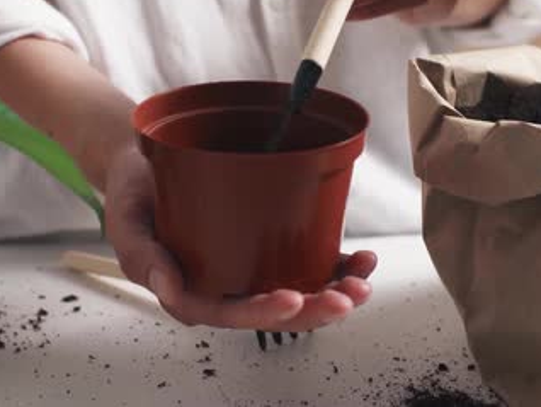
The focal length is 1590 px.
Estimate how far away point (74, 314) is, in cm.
94.9
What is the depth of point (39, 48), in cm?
102.1
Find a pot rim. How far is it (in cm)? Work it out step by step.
Location: (249, 154)
Edge pixels: (130, 120), (368, 128)
Size in the image = √((368 − 130)² + (128 − 120)²) = 238 px
Actual size ≈ 11.7 cm
Distance = focal length × actual size / size in the image = 1590 × 11.7 / 238 = 78.2 cm
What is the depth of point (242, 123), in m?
0.849
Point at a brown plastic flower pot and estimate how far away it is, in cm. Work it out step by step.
Location: (250, 186)
Edge pixels: (165, 92), (332, 276)
Size in the image = √((332 − 165)² + (276 − 92)²) = 248 px
Actual size ≈ 12.4 cm
Distance = focal length × actual size / size in the image = 1590 × 12.4 / 248 = 79.5 cm
